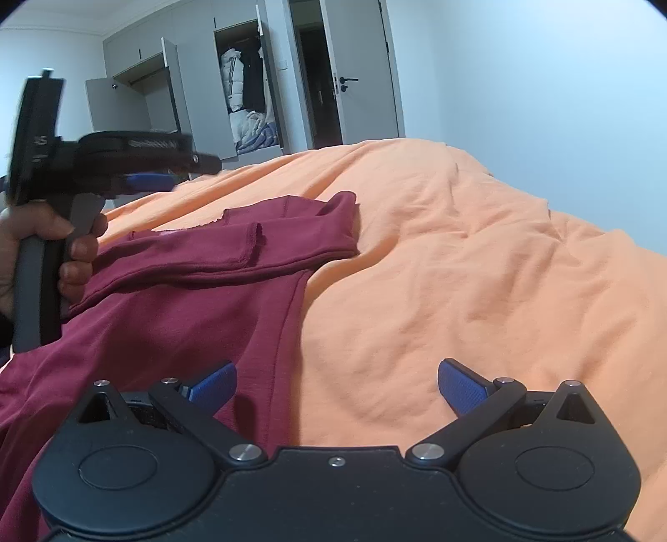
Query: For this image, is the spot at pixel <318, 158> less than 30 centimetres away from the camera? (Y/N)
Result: N
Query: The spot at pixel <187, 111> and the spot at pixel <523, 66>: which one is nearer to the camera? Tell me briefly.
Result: The spot at pixel <523, 66> is nearer the lens.
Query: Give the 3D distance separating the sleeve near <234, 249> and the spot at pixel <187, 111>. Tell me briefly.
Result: About 301.2 centimetres, straight-line.
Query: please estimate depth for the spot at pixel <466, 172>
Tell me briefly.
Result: Its depth is about 46.3 centimetres.
